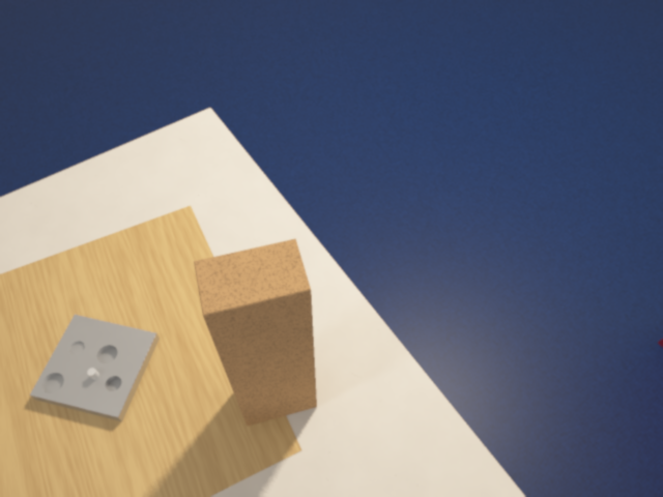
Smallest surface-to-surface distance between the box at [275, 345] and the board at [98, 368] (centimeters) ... 10.7
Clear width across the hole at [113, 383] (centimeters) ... 1.7
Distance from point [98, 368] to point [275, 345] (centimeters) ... 26.8
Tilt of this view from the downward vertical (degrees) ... 34
